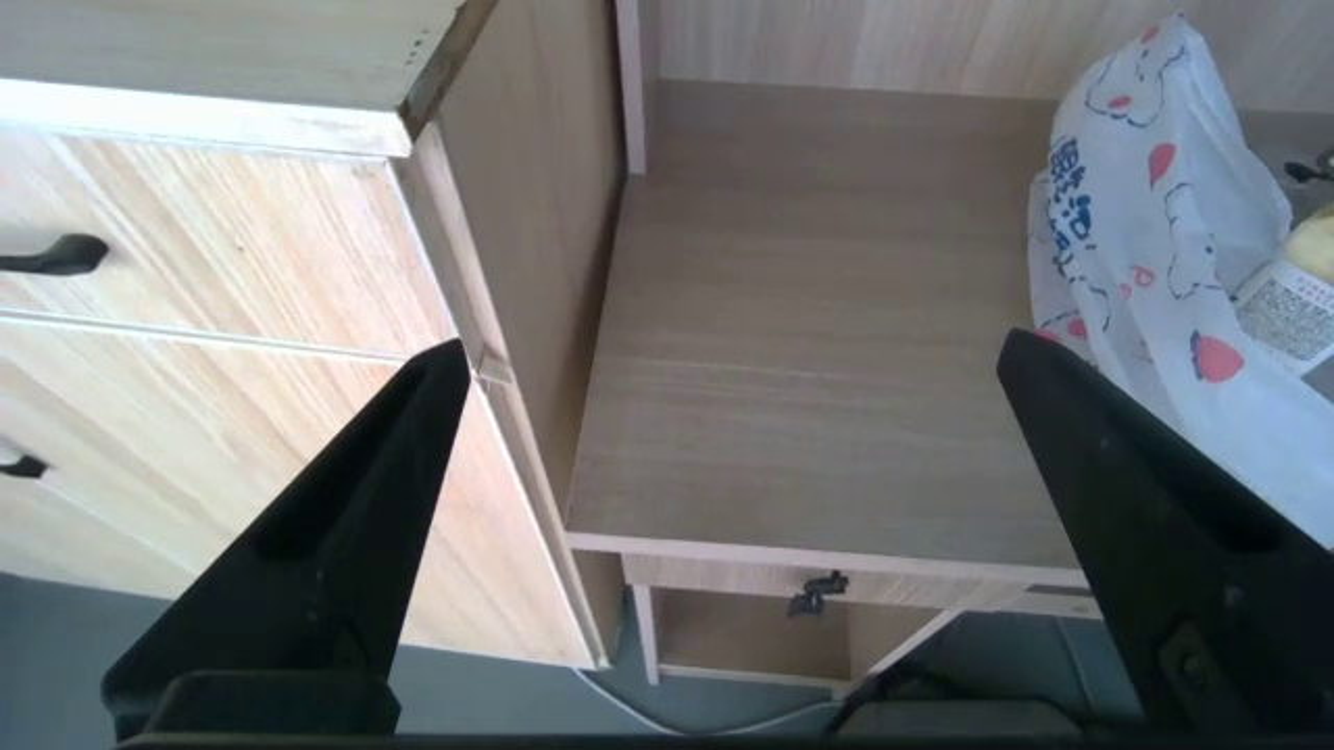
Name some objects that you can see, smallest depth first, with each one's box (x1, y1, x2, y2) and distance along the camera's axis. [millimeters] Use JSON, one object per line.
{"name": "wooden drawer cabinet", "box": [0, 0, 623, 667], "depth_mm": 277}
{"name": "white plastic bag", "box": [1028, 15, 1334, 546], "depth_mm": 414}

